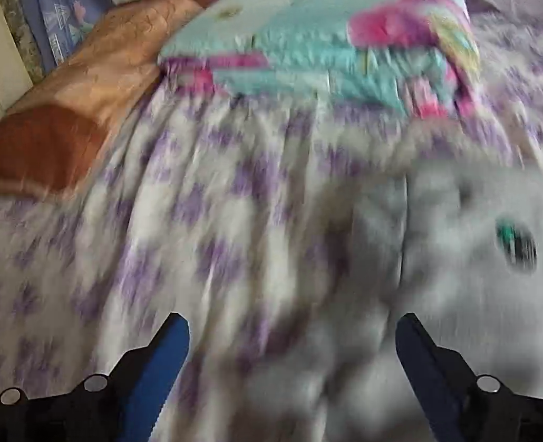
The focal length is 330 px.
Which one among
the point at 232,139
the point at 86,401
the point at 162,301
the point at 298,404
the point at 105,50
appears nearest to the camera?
the point at 86,401

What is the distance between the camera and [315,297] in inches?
9.20

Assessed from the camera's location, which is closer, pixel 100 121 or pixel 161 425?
pixel 161 425

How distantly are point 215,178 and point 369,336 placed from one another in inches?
8.37

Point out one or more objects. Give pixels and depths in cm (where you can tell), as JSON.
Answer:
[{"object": "brown blanket", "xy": [83, 99], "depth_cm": 39.5}, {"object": "small dark logo", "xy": [515, 242]}]

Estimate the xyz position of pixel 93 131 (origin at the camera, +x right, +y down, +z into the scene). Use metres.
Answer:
(-0.250, -0.127, 0.393)

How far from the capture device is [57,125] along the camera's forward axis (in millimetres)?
375

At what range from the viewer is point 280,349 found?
8.40 inches

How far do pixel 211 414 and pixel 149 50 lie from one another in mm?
552

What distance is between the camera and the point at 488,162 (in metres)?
0.269

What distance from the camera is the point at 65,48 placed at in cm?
88.1

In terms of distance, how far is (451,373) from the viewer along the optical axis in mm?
68

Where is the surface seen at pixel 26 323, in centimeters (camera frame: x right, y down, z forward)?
(-26.5, 10.4, 25.9)

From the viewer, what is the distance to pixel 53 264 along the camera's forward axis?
301 mm

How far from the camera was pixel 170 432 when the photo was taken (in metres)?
0.185

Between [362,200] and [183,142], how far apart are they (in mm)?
223

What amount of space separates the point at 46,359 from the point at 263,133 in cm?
32.8

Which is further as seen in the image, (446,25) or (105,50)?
(105,50)
